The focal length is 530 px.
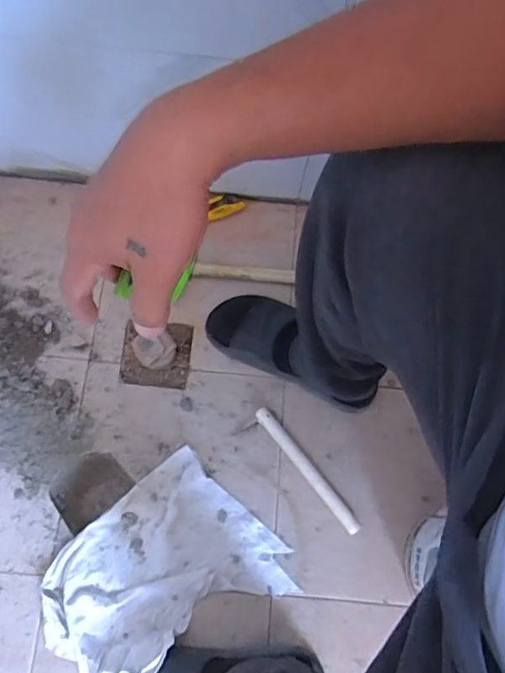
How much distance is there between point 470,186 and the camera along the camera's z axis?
325 mm

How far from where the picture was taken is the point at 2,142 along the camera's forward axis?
0.810m

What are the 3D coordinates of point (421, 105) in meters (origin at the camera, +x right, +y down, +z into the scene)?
(0.090, -0.124, 0.283)

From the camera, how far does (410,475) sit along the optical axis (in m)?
0.776

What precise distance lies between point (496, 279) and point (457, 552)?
194 mm

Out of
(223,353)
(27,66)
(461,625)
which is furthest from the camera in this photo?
(223,353)

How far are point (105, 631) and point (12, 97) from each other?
725mm

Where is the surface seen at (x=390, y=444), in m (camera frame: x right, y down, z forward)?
(0.207, 0.161, 0.789)

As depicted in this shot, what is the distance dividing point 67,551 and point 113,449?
147 mm

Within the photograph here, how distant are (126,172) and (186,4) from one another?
15.15 inches

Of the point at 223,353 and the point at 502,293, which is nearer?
the point at 502,293

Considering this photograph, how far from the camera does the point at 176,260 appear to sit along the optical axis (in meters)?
0.295

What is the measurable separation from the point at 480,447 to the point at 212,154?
27.2 cm

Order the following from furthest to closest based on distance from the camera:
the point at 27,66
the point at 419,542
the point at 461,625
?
the point at 419,542
the point at 27,66
the point at 461,625

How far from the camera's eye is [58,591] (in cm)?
70.2

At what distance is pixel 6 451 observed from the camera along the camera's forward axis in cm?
75.8

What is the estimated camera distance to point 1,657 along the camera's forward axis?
2.277 ft

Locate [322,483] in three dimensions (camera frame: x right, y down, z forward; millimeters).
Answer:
(100, 209, 751)

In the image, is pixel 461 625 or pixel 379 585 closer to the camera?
pixel 461 625

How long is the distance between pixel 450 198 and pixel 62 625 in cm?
69.8

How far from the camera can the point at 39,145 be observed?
802 mm

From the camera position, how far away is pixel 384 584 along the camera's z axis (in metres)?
0.733
